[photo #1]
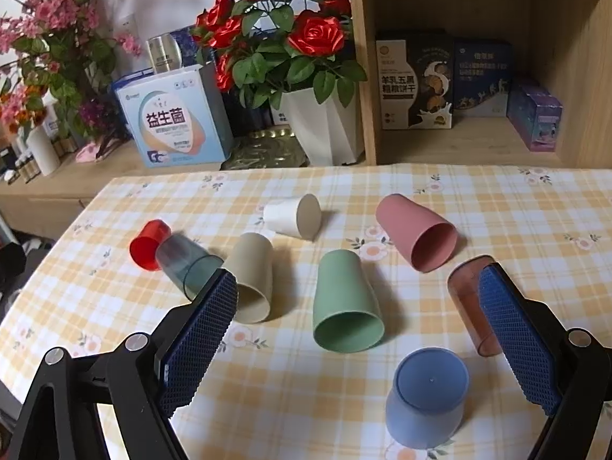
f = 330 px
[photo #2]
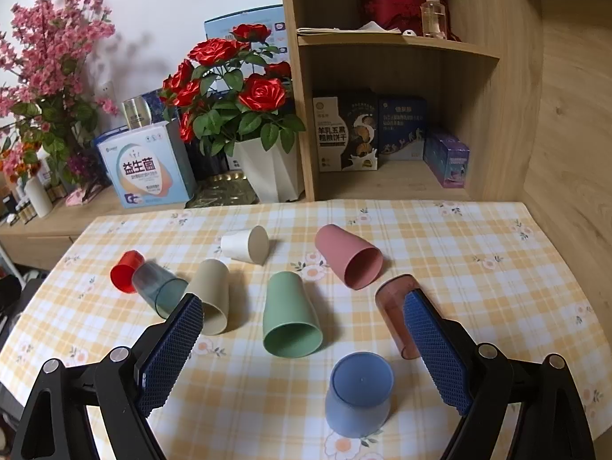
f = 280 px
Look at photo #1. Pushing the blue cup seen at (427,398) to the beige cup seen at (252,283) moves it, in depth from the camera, farther
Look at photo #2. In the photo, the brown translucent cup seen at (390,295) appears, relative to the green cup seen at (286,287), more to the right.
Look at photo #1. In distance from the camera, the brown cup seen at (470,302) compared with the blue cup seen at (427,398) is farther.
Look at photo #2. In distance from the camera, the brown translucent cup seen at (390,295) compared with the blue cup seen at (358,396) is farther.
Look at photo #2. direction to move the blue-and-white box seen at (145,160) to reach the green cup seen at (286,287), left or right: right
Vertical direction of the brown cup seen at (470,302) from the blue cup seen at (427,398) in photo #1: up
